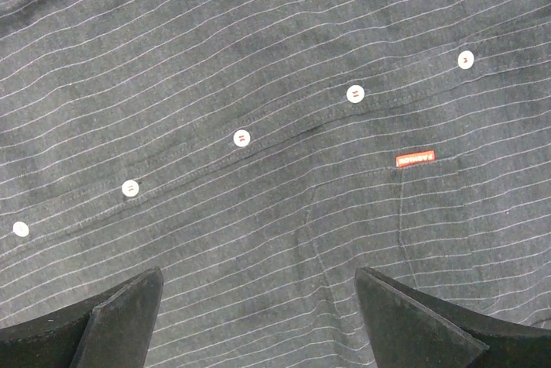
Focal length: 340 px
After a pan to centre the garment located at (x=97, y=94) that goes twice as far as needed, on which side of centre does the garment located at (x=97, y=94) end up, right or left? right
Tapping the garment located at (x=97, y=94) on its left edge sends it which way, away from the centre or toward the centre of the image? toward the centre
